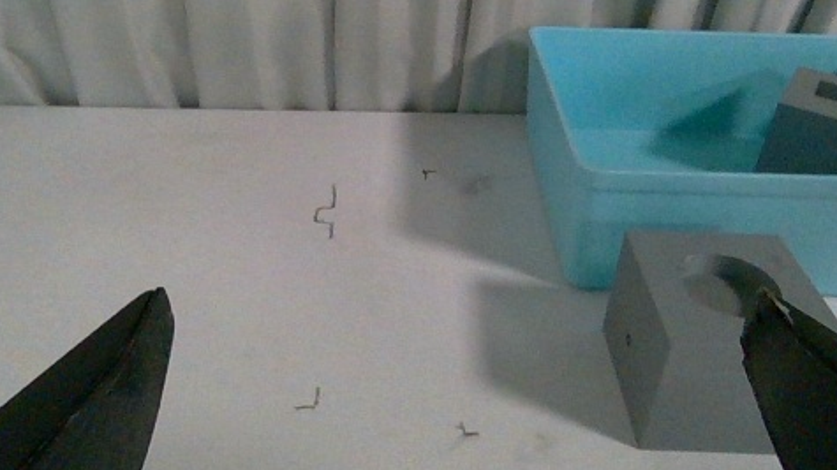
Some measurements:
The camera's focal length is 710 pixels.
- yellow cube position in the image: No yellow cube in view.
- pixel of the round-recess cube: (707, 342)
